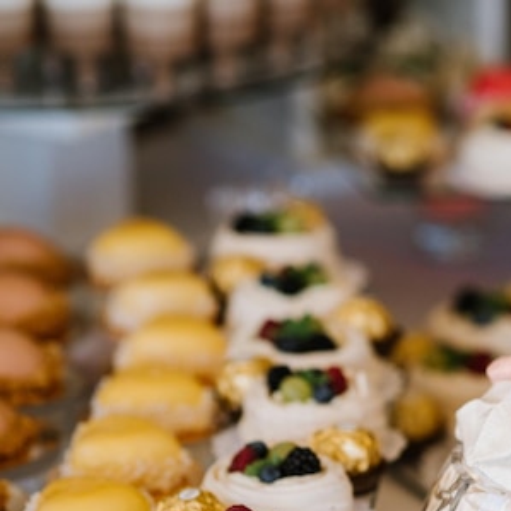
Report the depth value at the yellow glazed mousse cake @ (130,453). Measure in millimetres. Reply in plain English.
From where the picture was taken, the yellow glazed mousse cake @ (130,453) is about 1176 millimetres away.
